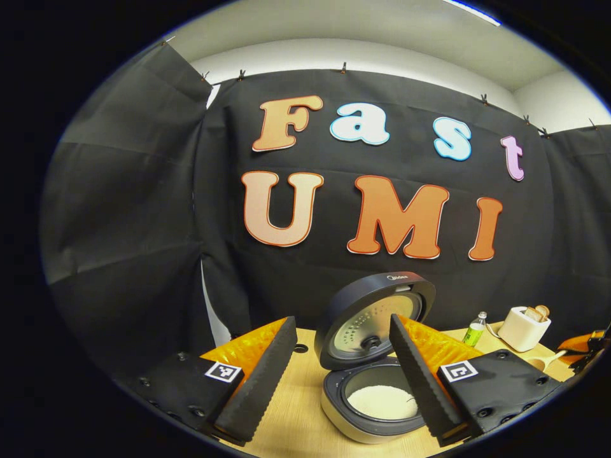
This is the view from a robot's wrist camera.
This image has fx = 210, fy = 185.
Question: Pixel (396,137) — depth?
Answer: 0.652 m.

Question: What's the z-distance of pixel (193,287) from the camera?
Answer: 0.818 m.

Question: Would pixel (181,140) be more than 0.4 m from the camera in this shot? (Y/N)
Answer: Y.

